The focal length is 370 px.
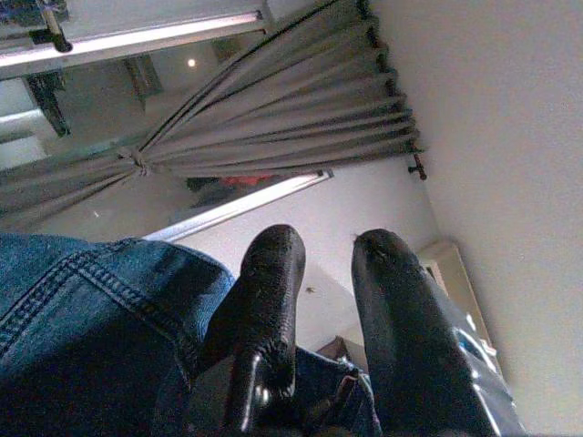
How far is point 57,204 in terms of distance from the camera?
1.18 m

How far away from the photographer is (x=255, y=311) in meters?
0.07

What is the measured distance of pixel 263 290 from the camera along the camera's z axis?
6.8 cm

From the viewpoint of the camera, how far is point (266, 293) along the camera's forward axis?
0.223ft

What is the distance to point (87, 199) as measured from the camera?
1.22 m
